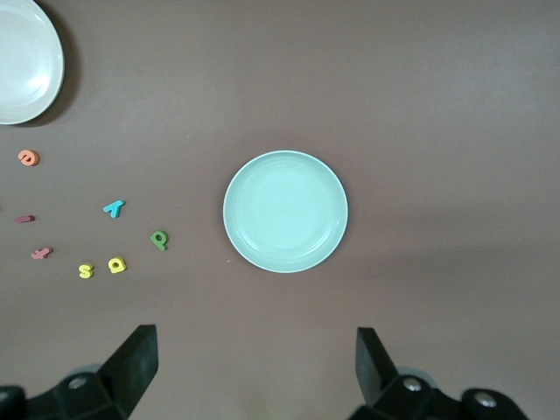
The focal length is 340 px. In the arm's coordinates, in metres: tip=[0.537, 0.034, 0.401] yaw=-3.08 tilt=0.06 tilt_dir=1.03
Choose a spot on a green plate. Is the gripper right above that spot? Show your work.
Green plate: pixel (284, 211)
Spot straight below the gripper: (281, 208)
Error right in the picture ≈ 0.006 m
Error up in the picture ≈ -0.005 m
Picture right, in the arm's axes = (cos(yaw), sin(yaw)) = (cos(-3.08), sin(-3.08)) = (-0.998, -0.062)
Picture up, in the arm's axes = (-sin(yaw), cos(yaw)) = (0.062, -0.998)
Move = error right * picture right + error up * picture up = 0.006 * (-0.998, -0.062) + (-0.005) * (0.062, -0.998) = (-0.006, 0.005) m
New position = tip + move = (0.537, 0.034) + (-0.006, 0.005) = (0.531, 0.039) m
Length of the move = sqrt((-0.006)^2 + 0.005^2) = 0.008 m
Lined up (within 0.02 m)? 0.008 < 0.02, so yes
